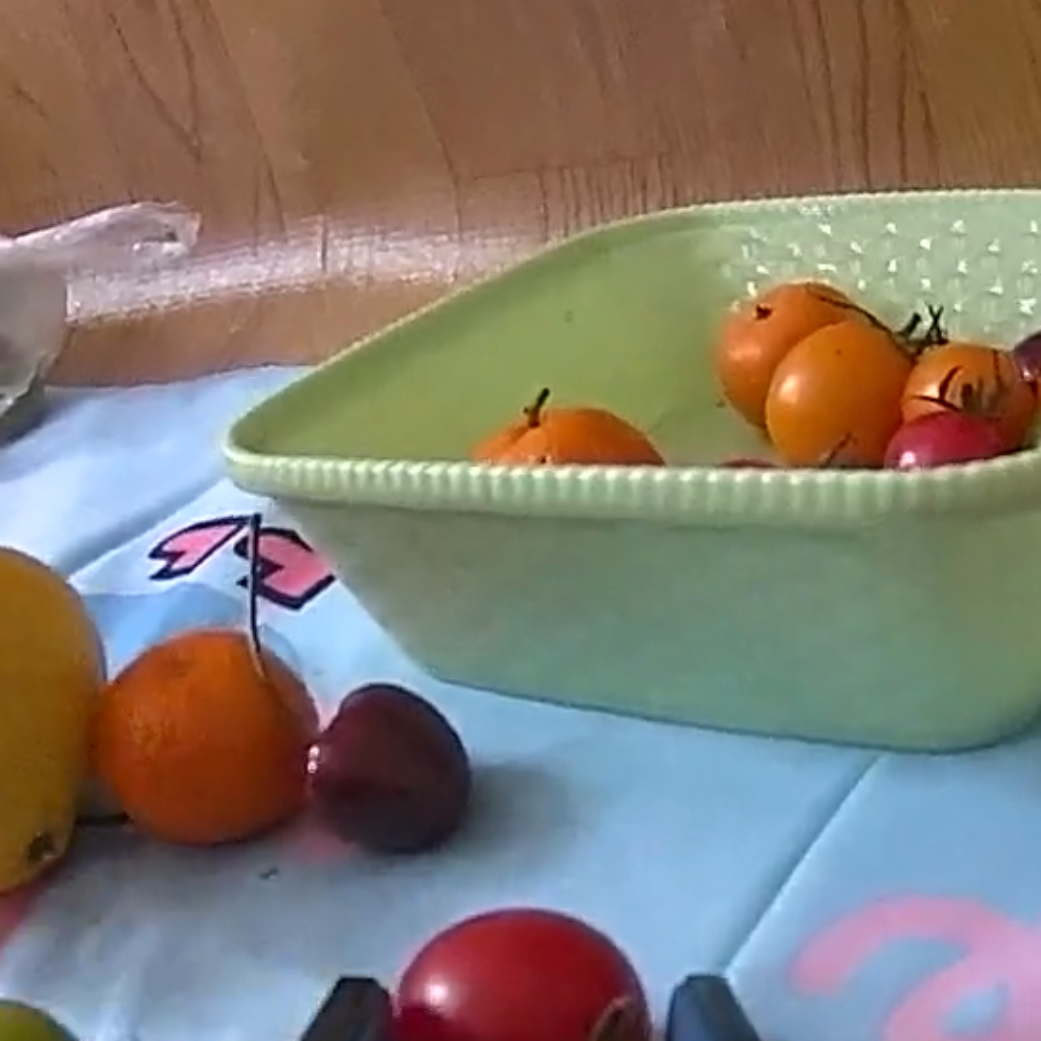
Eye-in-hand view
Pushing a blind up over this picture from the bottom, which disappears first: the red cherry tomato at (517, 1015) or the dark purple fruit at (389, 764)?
the red cherry tomato
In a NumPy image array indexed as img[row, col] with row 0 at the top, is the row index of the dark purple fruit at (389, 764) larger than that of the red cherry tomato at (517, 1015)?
no
